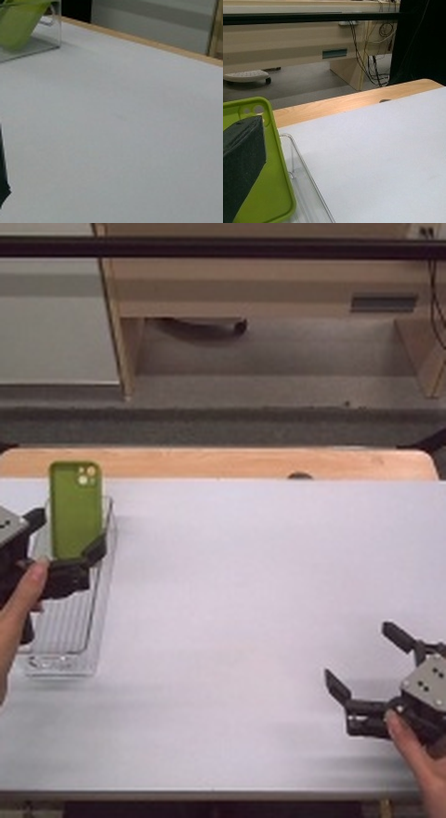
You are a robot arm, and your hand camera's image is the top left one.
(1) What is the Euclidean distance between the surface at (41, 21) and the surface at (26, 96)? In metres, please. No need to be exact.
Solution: 0.15 m
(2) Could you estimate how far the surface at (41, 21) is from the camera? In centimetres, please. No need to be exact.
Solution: 45 cm
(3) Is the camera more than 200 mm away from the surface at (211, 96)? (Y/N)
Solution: Y
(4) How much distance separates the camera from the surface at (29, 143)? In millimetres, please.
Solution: 273 mm
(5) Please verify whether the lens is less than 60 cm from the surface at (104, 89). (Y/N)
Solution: Y
